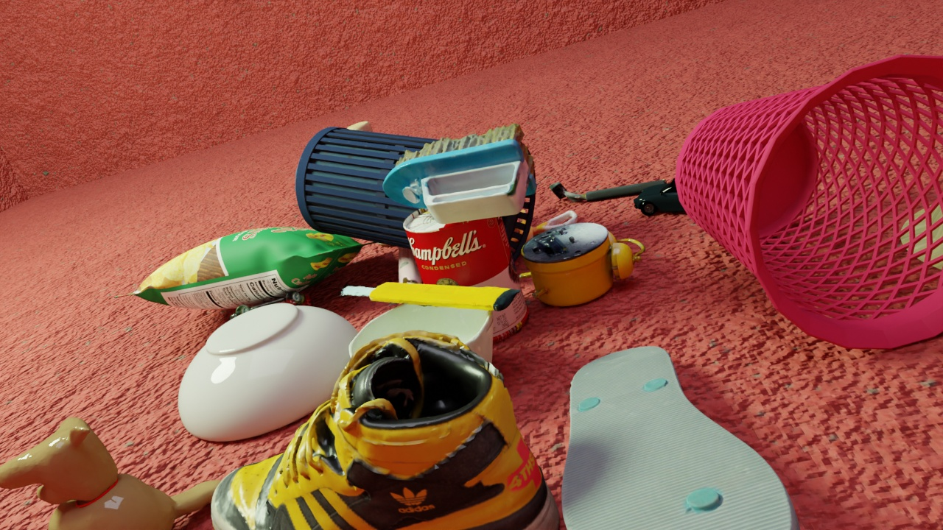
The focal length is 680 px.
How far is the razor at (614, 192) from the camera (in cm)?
85.2
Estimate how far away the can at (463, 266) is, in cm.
61.3
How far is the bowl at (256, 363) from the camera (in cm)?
63.1
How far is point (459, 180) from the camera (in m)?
0.54
